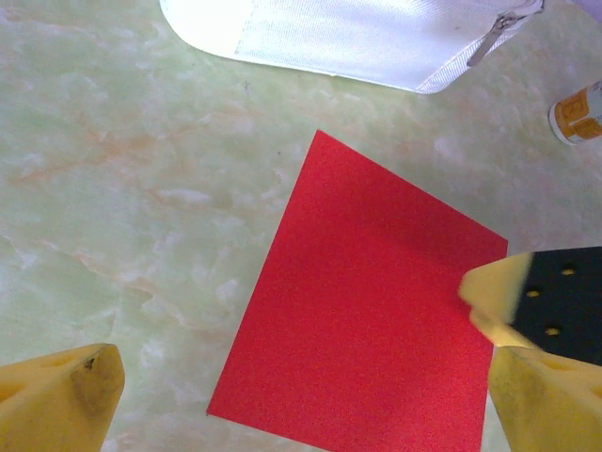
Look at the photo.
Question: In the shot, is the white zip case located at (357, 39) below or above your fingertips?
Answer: above

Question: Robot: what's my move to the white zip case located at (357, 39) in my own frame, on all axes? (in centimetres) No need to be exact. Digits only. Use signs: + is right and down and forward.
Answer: 3, -6, 21

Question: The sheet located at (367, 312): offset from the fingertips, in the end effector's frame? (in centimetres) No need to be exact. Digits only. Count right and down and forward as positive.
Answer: 4, 10, 12

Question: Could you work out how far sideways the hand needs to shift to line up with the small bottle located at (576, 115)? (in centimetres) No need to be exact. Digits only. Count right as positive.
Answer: 27

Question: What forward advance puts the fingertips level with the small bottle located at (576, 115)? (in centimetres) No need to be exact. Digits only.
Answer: 31

